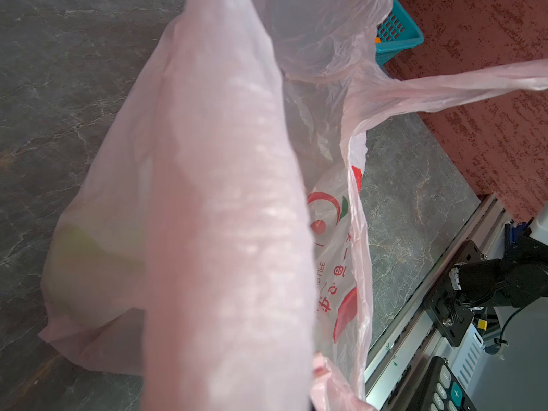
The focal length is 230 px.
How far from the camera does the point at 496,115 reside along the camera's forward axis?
511mm

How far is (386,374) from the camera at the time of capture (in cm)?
28.9

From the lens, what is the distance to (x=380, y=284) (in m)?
0.336

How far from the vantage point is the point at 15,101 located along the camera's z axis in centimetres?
23.7

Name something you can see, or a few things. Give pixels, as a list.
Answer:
- long strip (481,81)

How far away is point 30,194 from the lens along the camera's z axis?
21.4 centimetres

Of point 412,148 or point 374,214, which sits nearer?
point 374,214

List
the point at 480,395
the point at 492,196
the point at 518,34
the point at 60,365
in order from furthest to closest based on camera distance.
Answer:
the point at 492,196 → the point at 518,34 → the point at 480,395 → the point at 60,365

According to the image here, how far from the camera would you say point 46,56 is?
0.266 m

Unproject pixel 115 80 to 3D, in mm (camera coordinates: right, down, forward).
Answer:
(-198, -147, 289)

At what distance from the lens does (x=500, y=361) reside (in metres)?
0.370

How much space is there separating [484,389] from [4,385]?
21.49 inches

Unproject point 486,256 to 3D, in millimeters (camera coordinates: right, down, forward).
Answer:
(404, 90, 438)

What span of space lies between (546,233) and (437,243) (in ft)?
0.530

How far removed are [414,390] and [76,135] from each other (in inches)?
19.13

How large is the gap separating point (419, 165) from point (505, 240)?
251 millimetres

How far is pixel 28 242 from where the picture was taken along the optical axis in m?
0.202
